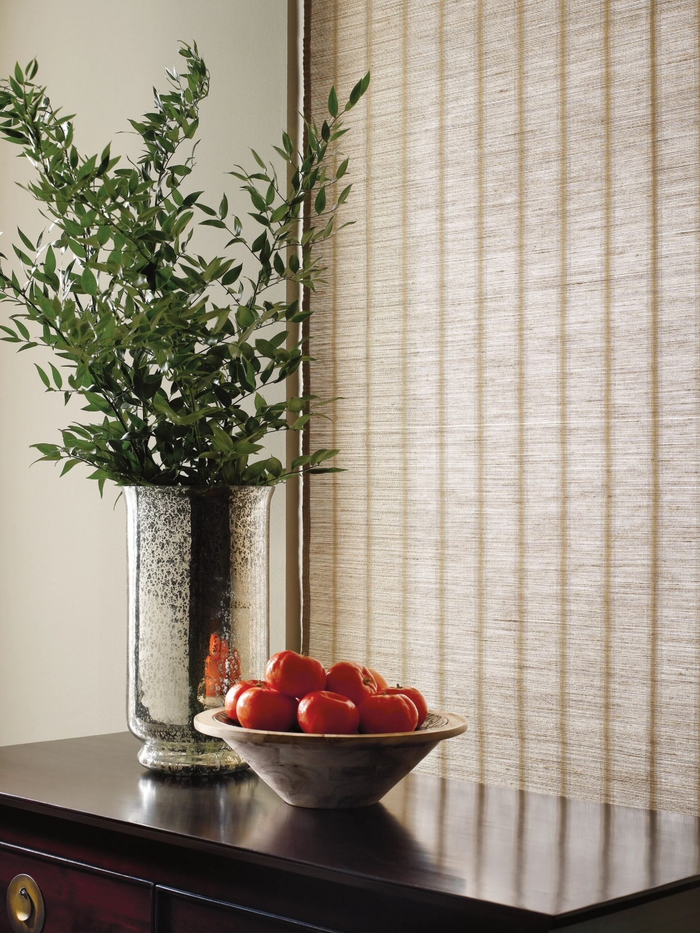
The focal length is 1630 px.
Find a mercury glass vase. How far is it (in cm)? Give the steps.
Position in the image: (194, 615)
Endpoints: (177, 771), (205, 489)
Span in the image = sqrt((205 - 177)**2 + (771 - 489)**2) = 283 px
Physical span ~ 35.1 cm
Distance = focal length * physical span / span in the image = 1630 * 35.1 / 283 = 202.2 cm
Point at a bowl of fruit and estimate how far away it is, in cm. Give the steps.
Position in the image: (326, 729)
Endpoints: (194, 718), (463, 731)
Span in the image = sqrt((463 - 194)**2 + (731 - 718)**2) = 269 px
Physical span ~ 29.9 cm
Distance = focal length * physical span / span in the image = 1630 * 29.9 / 269 = 181.2 cm
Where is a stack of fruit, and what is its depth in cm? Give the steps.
Position in the image: (324, 700)
Endpoints: (227, 694), (426, 706)
Span in the image = sqrt((426 - 227)**2 + (706 - 694)**2) = 199 px
Physical span ~ 22.5 cm
Distance = focal length * physical span / span in the image = 1630 * 22.5 / 199 = 184.3 cm
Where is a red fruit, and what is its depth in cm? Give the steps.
Position in the image: (328, 714)
Endpoints: (298, 709), (358, 719)
Span in the image = sqrt((358 - 298)**2 + (719 - 709)**2) = 61 px
Physical span ~ 6.8 cm
Distance = focal length * physical span / span in the image = 1630 * 6.8 / 61 = 181.7 cm
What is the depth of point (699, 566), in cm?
201.5
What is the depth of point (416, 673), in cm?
231.1
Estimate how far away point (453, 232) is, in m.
2.29
